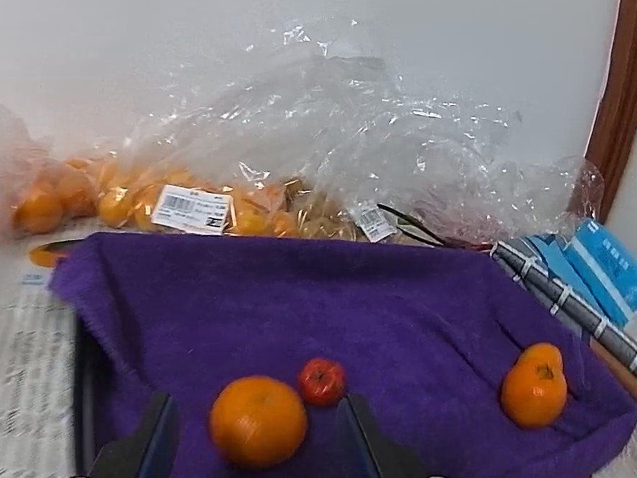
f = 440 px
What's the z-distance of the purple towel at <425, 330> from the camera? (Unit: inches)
Approx. 11.6in.

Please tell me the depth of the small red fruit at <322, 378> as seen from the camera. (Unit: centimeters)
Approx. 21.0cm.

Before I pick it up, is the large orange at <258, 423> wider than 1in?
Yes.

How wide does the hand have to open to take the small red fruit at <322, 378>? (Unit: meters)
Approx. 0.023m.

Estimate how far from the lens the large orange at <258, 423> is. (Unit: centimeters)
Approx. 16.9cm.

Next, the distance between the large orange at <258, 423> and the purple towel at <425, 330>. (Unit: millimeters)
Approx. 174mm.

